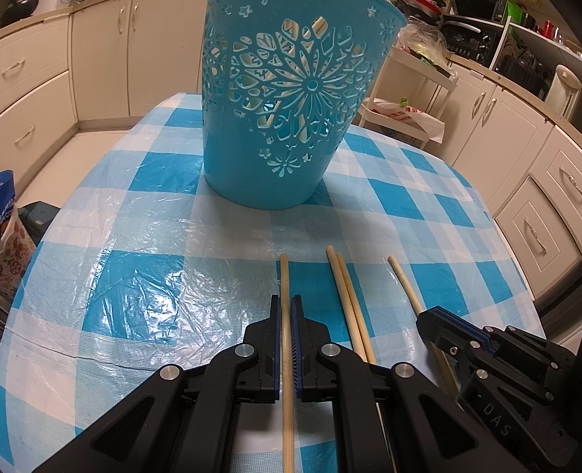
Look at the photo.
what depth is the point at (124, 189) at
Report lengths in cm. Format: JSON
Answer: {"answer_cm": 15.5}
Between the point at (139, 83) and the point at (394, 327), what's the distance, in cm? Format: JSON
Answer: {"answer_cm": 129.8}
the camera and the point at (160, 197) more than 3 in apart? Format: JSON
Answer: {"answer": true}
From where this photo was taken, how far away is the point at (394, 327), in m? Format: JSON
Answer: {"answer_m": 0.143}
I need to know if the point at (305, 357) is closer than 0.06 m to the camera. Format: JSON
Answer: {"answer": false}
